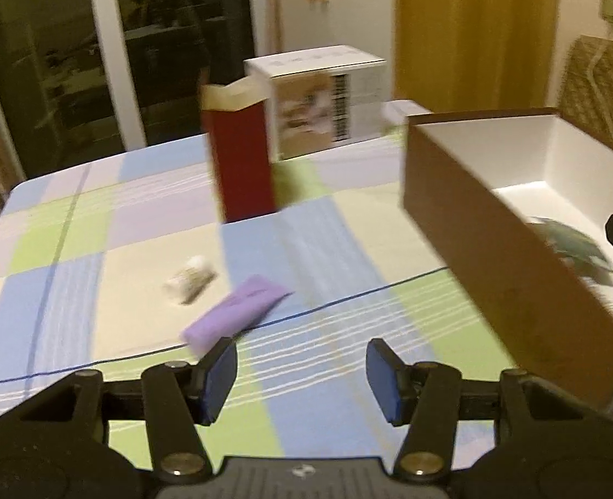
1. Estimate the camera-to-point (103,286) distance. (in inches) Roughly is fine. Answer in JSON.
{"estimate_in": 16}
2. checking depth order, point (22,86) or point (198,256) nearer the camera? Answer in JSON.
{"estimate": "point (198,256)"}
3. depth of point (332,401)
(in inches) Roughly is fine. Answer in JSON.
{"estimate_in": 12}
